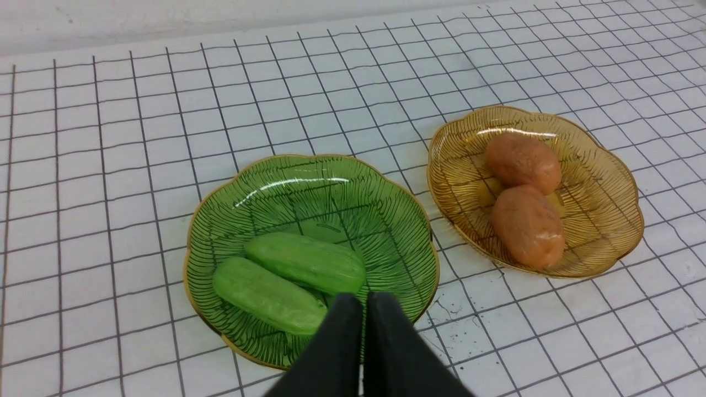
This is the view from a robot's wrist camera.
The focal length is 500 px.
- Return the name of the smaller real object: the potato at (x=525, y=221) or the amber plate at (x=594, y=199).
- the potato
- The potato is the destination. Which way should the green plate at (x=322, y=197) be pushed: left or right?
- right
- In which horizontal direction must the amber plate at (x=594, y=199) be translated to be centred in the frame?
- left
